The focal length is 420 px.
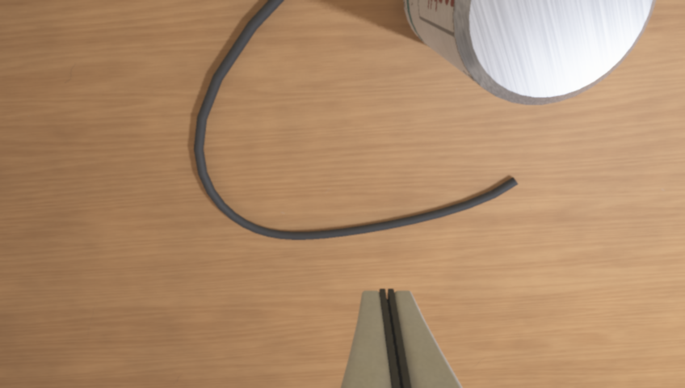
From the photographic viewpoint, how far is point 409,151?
288 mm

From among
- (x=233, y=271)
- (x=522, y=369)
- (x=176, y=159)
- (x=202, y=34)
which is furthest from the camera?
(x=522, y=369)

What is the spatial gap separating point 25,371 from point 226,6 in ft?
1.21

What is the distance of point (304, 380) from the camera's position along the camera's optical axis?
390 millimetres

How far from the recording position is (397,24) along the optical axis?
0.25 m

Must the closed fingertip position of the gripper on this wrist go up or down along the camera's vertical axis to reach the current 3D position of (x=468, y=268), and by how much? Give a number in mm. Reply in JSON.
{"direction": "down", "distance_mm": 27}

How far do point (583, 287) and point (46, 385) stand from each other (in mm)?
479

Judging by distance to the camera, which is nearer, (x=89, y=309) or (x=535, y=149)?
(x=535, y=149)

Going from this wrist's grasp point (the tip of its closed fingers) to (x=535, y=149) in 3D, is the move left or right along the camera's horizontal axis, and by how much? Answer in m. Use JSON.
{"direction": "right", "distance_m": 0.120}

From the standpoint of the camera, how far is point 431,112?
10.84 inches

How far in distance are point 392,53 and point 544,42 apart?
12.9cm

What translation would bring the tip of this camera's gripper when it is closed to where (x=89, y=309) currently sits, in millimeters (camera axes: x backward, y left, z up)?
(-232, 219, -62)

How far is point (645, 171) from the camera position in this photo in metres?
0.30

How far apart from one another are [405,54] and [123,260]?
0.838ft

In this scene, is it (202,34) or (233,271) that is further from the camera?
(233,271)

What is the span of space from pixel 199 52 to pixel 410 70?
0.423 ft

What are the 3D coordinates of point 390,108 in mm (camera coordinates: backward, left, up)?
(-274, -31, 55)

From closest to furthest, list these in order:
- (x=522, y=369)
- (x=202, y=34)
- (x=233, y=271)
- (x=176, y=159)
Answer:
(x=202, y=34)
(x=176, y=159)
(x=233, y=271)
(x=522, y=369)

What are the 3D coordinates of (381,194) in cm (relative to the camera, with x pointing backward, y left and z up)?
(-30.2, -2.8, 0.0)

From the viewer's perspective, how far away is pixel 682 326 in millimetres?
367

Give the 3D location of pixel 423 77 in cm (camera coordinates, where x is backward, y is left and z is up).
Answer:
(-26.5, -5.1, 7.3)

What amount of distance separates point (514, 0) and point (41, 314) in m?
0.40

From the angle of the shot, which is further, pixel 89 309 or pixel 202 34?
pixel 89 309

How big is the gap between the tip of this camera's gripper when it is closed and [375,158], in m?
0.18

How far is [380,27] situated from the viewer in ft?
0.82

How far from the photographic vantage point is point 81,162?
0.29m

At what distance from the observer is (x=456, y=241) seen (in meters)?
0.32
